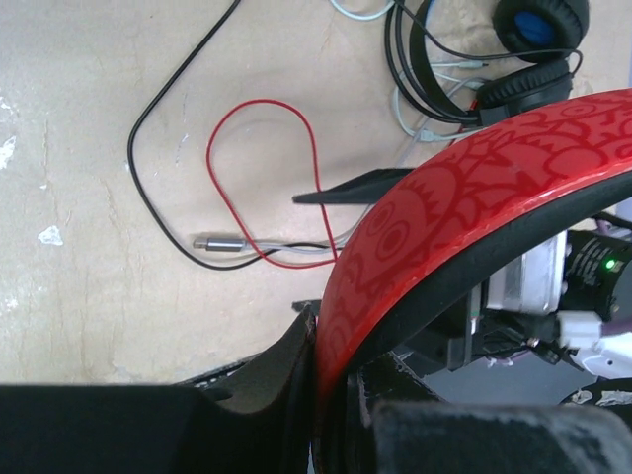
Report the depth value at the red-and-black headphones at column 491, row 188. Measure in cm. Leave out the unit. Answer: 7.7
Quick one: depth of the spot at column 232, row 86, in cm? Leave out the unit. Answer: 40.2
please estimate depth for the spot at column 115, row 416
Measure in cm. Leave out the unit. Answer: 3.5
